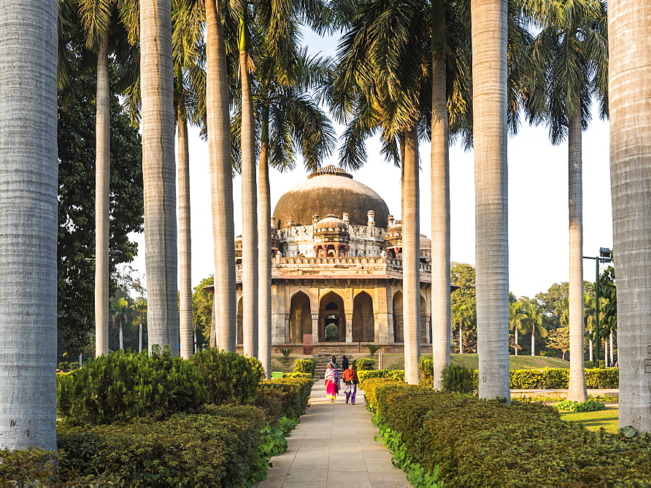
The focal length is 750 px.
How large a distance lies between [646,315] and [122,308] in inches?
2612

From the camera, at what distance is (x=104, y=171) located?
21500mm

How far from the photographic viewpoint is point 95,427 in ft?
25.7

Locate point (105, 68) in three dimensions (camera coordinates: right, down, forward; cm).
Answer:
(-627, -501, 2142)

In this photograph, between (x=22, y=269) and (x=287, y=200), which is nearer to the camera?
(x=22, y=269)

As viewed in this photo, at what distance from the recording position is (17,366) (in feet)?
19.4

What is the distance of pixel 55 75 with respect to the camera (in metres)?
6.55

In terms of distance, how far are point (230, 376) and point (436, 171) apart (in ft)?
22.7

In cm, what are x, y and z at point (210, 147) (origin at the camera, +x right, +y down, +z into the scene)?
(-266, -223, 1734)

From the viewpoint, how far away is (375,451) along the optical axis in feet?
42.3

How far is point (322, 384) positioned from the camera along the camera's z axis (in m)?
40.0

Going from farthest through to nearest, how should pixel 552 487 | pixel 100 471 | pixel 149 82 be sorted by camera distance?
pixel 149 82 > pixel 100 471 > pixel 552 487

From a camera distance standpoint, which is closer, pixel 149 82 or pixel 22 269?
pixel 22 269

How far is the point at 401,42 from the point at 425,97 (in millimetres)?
3220

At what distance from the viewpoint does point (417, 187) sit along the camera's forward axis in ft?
64.2

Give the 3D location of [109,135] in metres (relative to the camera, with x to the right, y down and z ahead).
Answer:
(-6.23, -3.13, 21.62)

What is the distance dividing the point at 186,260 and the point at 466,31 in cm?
864

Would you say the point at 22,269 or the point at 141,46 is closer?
the point at 22,269

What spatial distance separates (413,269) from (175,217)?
962cm

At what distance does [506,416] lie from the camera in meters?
7.68

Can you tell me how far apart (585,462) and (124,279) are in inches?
2631

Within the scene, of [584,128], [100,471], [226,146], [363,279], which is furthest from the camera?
[363,279]

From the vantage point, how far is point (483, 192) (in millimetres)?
10908
